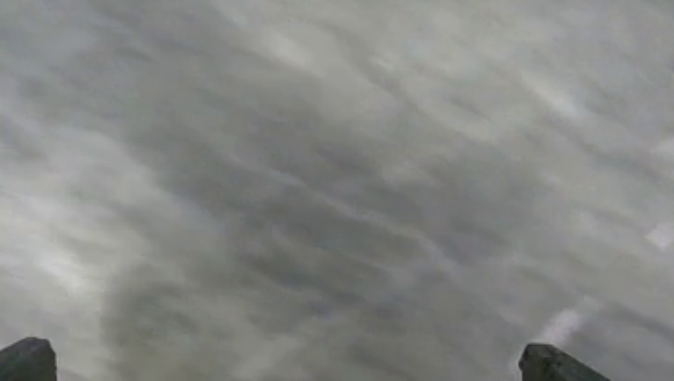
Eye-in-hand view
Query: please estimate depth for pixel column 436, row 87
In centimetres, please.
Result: 16.9 cm or so.
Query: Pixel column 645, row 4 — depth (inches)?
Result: Roughly 6.7 in.
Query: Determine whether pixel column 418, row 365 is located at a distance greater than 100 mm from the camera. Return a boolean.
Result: True
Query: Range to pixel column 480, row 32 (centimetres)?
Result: Around 16.9 cm.
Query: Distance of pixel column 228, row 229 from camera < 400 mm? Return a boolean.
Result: True
